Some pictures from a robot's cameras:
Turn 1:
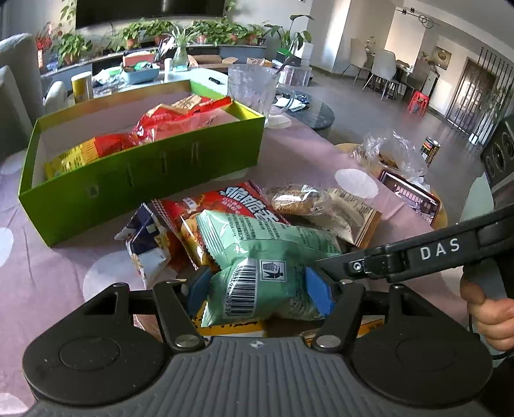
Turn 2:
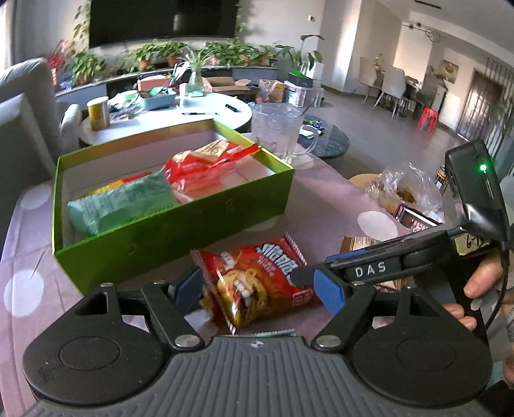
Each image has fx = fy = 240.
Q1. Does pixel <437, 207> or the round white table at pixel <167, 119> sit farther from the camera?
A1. The round white table at pixel <167, 119>.

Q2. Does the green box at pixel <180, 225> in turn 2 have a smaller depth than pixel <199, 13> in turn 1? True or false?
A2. True.

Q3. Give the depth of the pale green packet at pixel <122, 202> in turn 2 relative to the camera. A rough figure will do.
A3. 21 cm.

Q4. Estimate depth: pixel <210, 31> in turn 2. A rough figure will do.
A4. 199 cm.

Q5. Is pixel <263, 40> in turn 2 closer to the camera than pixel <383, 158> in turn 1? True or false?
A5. False.

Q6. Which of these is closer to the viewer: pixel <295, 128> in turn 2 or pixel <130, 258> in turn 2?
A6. Pixel <130, 258> in turn 2.

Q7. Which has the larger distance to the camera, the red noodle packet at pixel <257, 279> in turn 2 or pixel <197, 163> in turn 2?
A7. Pixel <197, 163> in turn 2.

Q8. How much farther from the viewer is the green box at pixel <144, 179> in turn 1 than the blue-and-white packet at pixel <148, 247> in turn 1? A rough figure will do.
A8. 5 cm.

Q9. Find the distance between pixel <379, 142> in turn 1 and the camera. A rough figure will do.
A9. 46 cm.

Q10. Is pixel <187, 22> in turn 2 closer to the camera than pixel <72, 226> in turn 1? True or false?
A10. False.

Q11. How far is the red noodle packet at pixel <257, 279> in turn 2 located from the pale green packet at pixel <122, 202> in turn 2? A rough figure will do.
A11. 15 cm.

